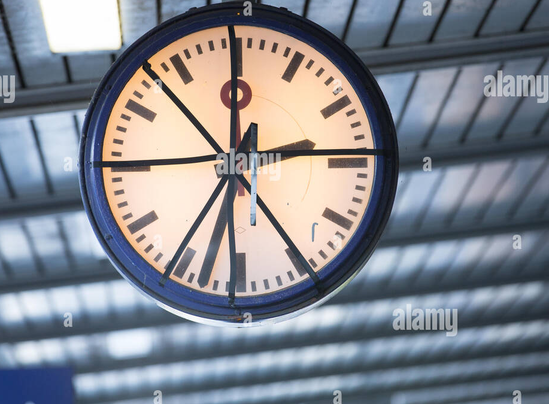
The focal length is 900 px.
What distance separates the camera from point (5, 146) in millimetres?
8193

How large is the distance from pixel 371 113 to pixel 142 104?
918 mm

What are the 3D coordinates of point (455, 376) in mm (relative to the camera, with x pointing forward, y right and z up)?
(21913, 4359, -4188)

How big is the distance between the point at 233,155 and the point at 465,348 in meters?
16.8

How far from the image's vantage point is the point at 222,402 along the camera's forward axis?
63.9ft

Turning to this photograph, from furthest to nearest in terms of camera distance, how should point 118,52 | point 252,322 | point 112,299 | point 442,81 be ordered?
point 112,299 > point 442,81 > point 118,52 > point 252,322

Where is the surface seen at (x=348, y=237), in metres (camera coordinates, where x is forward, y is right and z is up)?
(3.48, 0.28, -0.14)

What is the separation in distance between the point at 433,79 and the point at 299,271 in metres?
5.30

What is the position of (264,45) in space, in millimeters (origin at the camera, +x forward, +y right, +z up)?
(3722, -42, 647)

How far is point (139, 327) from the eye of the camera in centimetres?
1314

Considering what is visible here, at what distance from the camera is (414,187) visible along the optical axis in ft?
35.6

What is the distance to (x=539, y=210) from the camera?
12.1 metres

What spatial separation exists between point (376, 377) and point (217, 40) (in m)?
17.6

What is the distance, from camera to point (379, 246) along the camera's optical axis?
12.4m

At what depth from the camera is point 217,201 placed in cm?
354

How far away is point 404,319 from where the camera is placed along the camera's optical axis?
1599cm

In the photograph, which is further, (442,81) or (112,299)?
(112,299)

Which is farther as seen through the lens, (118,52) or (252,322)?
(118,52)

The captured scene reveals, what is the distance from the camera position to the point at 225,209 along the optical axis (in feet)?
11.6

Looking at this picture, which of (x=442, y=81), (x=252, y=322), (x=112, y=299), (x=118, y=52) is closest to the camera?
(x=252, y=322)

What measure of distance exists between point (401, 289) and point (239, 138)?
1076 cm

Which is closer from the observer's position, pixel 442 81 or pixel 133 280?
pixel 133 280

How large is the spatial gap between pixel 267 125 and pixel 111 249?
31.8 inches
